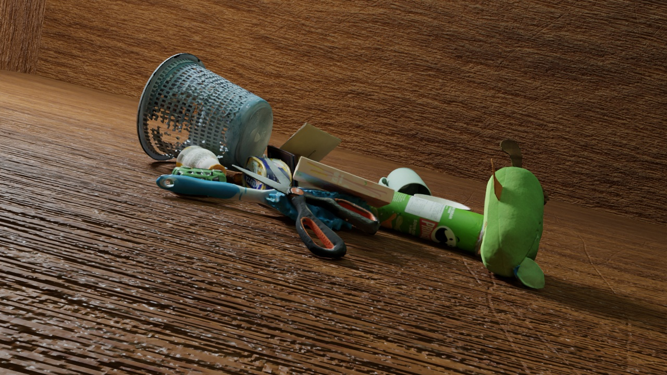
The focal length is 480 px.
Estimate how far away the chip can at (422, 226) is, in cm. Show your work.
Edges: (375, 208), (481, 239)
Physical size across the line of sight ~ 19.3 cm
Size in pixels = sqrt((481 - 375)**2 + (239 - 208)**2) = 110 px
Distance = focal length * physical size / size in pixels = 480 * 19.3 / 110 = 84.2 cm
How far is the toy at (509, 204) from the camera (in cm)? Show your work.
Edges: (514, 140), (509, 277)
Physical size across the line of sight ~ 21.6 cm
Size in pixels = sqrt((514 - 509)**2 + (277 - 140)**2) = 137 px
Distance = focal length * physical size / size in pixels = 480 * 21.6 / 137 = 75.7 cm
